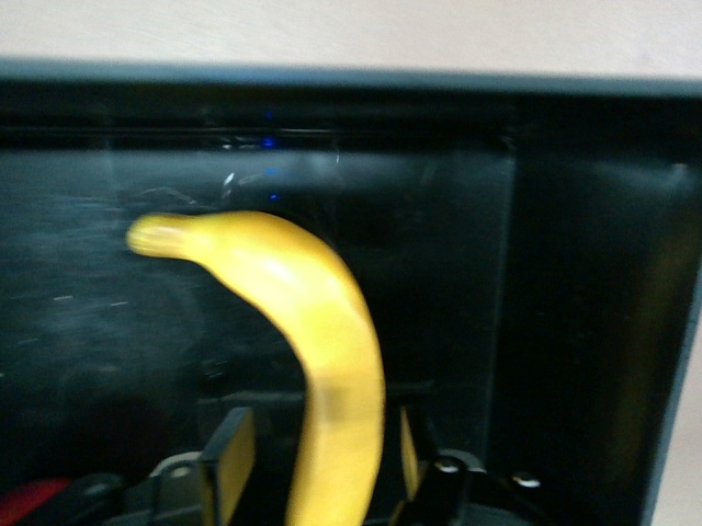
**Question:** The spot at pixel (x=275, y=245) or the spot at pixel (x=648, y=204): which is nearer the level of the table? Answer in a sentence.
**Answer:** Of the spot at pixel (x=275, y=245) and the spot at pixel (x=648, y=204), the spot at pixel (x=275, y=245) is lower.

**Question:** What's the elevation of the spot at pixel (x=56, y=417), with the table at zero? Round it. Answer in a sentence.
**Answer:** Measured up from the table, the spot at pixel (x=56, y=417) is at 0 cm.

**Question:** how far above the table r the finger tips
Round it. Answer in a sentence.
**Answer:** The tool tip's height over the table is 5 cm.

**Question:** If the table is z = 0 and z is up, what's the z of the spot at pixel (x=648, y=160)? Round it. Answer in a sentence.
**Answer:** The spot at pixel (x=648, y=160) is 7 cm above the table.

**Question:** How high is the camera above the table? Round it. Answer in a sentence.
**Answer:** The camera is 20 cm above the table.

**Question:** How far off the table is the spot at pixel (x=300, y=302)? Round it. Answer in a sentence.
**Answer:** Relative to the table, the height of the spot at pixel (x=300, y=302) is 4 cm.

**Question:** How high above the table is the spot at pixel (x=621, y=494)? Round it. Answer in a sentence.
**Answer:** Relative to the table, the height of the spot at pixel (x=621, y=494) is 9 cm.

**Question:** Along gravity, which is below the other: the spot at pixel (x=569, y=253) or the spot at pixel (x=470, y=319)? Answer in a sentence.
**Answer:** Of the spot at pixel (x=569, y=253) and the spot at pixel (x=470, y=319), the spot at pixel (x=470, y=319) is lower.

